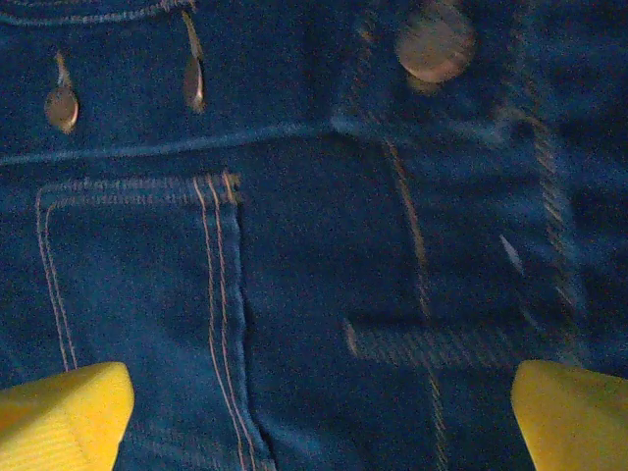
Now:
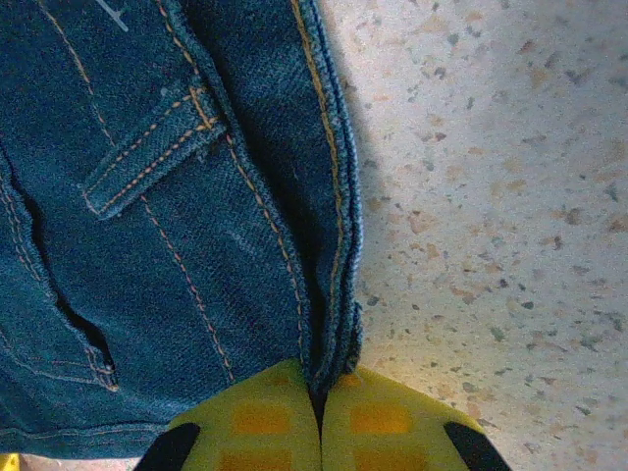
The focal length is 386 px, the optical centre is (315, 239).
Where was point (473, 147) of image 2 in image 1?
out of view
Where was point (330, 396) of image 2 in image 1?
on the gripper
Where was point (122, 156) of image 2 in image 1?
[426, 340]
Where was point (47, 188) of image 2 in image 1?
[291, 320]
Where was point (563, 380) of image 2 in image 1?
out of view
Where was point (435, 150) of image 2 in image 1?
out of view
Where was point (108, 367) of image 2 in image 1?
out of view
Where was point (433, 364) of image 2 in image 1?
out of view
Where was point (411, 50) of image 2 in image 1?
out of view
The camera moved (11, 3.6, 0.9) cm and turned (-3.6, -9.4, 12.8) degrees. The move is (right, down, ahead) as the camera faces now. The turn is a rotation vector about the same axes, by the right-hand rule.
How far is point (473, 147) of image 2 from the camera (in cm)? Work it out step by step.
Match in image 1: out of view, so can't triangulate
Estimated depth: about 6.5 cm
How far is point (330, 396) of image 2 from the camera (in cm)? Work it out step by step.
Match in image 1: it moves with the camera, so can't triangulate
Estimated depth: about 7.2 cm
